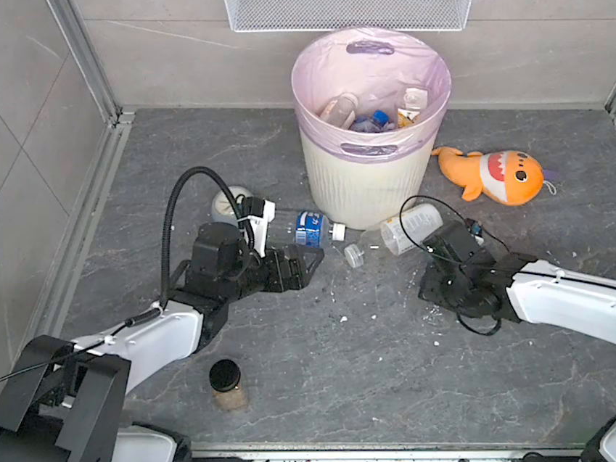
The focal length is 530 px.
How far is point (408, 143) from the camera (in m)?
0.813
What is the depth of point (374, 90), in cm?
103.5
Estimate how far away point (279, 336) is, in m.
0.893
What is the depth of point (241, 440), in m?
0.796
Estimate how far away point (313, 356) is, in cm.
87.4
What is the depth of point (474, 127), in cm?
119.9
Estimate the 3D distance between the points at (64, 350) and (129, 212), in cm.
61.0
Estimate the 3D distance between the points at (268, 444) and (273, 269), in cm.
26.9
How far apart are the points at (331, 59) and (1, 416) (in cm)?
70.1
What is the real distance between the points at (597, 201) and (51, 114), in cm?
109.5
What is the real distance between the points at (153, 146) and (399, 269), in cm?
59.9
